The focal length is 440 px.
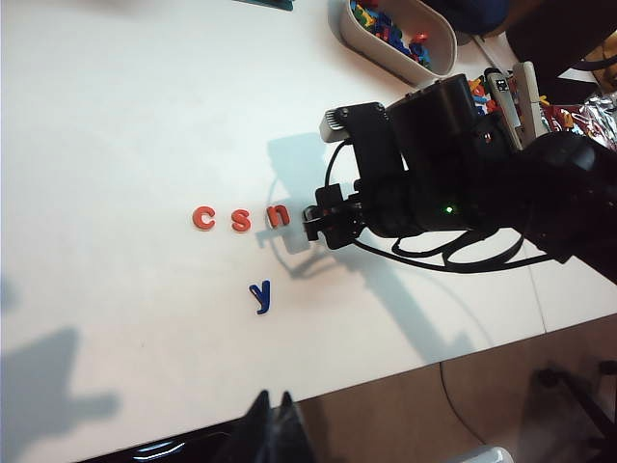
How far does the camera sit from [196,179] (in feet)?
1.523

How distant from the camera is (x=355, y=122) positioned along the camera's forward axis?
398mm

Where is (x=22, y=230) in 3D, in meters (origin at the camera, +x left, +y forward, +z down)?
(0.254, 0.380, -0.002)

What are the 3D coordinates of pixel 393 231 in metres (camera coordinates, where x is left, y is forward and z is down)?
(-0.070, 0.395, -0.001)

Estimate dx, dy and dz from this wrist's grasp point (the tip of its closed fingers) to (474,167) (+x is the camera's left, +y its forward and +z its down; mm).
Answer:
(-117, 204, -82)

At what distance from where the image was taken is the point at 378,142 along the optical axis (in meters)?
0.400

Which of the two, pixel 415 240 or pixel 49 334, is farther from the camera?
pixel 415 240

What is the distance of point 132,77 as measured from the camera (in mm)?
460

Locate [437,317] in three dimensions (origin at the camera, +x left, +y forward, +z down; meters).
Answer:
(-0.157, 0.573, 0.111)

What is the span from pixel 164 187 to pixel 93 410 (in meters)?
0.213

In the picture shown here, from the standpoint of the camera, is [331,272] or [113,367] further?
[331,272]

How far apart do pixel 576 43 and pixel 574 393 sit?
1.503m

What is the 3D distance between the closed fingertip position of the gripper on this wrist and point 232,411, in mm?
363

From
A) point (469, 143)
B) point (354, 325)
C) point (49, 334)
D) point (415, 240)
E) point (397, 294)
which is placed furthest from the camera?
point (415, 240)

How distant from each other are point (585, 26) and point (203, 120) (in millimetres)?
666

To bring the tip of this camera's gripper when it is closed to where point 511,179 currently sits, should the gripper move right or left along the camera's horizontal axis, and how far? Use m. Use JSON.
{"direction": "right", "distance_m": 0.131}

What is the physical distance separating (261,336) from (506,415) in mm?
1474

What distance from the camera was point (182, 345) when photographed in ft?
1.371

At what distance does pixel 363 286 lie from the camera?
0.531 meters

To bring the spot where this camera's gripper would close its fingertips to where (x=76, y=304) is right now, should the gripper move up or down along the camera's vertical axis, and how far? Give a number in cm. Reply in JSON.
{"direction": "down", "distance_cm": 2.5}

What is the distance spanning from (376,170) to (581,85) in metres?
0.734

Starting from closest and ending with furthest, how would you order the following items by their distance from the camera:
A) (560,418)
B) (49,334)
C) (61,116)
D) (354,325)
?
(49,334) → (61,116) → (354,325) → (560,418)

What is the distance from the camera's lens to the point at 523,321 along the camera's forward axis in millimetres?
649

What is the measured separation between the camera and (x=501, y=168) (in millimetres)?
291

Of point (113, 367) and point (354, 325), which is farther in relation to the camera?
point (354, 325)

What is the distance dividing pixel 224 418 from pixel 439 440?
4.051ft

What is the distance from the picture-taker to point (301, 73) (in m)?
0.567
